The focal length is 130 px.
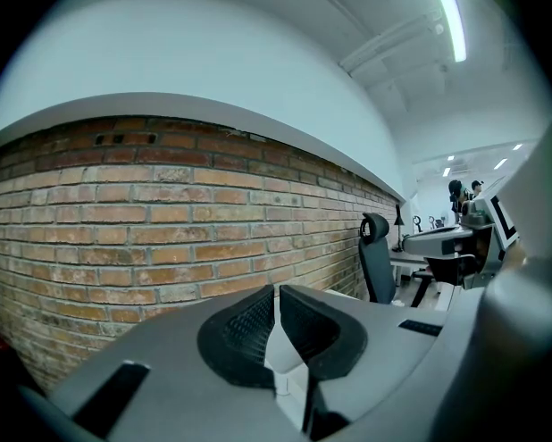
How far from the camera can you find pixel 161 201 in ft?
0.97

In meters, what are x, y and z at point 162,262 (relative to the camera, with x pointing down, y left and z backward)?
(0.112, 0.302, -0.286)

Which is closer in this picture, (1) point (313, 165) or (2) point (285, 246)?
(2) point (285, 246)

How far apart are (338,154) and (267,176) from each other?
35.1 centimetres

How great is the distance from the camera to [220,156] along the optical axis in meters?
0.39

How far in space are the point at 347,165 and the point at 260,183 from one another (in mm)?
522

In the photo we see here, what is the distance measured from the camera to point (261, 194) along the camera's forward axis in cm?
46.1

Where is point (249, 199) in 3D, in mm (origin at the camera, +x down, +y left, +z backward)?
(-71, 87, -437)

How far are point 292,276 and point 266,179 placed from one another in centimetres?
38.8

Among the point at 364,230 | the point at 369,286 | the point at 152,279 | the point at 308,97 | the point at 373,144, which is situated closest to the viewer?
the point at 152,279

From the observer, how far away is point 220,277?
1.211 ft

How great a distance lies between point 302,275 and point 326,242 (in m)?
0.21

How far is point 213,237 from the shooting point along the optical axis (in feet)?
1.21

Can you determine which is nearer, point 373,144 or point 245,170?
point 245,170

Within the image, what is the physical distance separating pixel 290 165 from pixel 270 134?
0.524ft

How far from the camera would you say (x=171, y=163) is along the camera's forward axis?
1.017 ft

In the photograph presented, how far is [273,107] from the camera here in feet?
1.11

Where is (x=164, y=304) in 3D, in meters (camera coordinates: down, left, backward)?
(0.234, 0.307, -0.273)

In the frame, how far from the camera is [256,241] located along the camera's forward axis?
1.450ft

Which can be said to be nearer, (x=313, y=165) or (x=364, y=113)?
(x=313, y=165)

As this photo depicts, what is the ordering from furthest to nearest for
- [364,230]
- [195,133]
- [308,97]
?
[364,230] → [308,97] → [195,133]

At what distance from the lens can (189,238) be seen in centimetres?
33.3

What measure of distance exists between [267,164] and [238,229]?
263 millimetres
